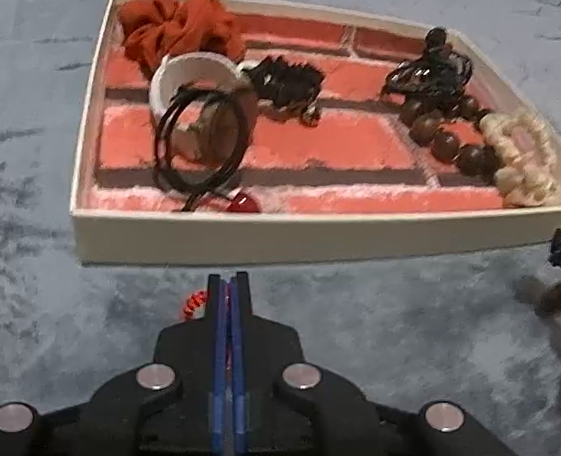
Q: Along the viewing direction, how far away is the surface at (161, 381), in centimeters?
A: 8.0 cm
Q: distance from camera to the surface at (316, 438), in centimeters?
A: 7.2 cm
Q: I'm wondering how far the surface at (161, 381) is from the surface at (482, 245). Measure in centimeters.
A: 21.6 cm
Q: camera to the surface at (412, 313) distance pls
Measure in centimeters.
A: 21.3 cm
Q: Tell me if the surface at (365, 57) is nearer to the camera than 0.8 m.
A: yes
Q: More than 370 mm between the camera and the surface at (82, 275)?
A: no
